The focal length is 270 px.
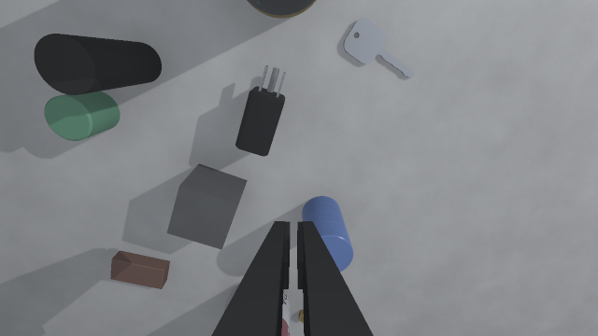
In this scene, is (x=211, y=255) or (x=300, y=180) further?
(x=211, y=255)

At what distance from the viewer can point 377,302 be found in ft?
0.980

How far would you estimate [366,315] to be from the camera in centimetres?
30.6

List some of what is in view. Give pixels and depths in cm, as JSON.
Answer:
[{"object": "plug", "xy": [261, 116], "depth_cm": 18.5}, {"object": "cylinder", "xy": [330, 228], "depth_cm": 20.1}, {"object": "block", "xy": [206, 206], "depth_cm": 20.1}]

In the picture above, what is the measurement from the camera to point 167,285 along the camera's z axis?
0.283 metres

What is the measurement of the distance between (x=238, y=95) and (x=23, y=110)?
0.169 meters

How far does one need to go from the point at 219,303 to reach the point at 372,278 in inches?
6.50

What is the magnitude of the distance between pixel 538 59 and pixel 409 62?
9.9cm

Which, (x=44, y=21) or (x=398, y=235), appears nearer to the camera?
(x=44, y=21)

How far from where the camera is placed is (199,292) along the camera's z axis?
11.33 inches

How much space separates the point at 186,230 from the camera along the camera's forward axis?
208mm

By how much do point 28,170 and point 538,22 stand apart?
419 millimetres

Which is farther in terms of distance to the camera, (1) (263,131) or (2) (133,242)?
(2) (133,242)

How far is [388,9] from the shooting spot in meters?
0.194

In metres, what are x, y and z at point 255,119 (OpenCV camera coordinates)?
(-0.029, -0.033, 0.186)

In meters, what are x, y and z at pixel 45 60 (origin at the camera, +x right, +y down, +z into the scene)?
(-0.123, -0.053, 0.134)

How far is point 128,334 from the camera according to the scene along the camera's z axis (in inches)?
12.15

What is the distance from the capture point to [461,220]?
0.858 ft
